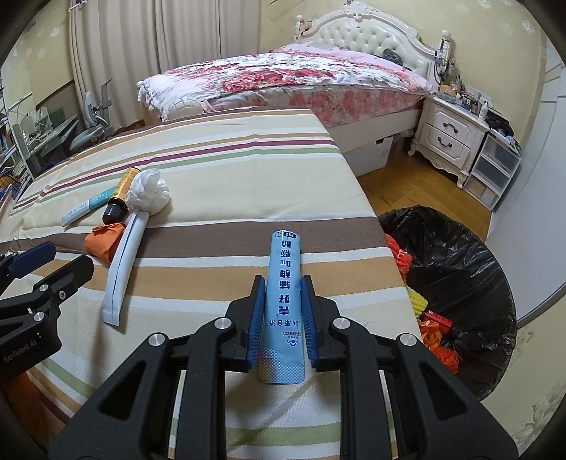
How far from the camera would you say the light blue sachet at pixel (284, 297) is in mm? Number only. 111
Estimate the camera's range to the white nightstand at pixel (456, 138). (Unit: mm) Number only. 1083
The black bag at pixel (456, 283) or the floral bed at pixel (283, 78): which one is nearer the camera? black bag
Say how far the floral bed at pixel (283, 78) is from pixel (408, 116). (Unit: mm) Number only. 1072
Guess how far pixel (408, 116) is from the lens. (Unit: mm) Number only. 1178
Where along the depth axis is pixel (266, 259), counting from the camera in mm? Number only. 140
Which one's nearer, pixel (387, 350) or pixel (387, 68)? pixel (387, 350)
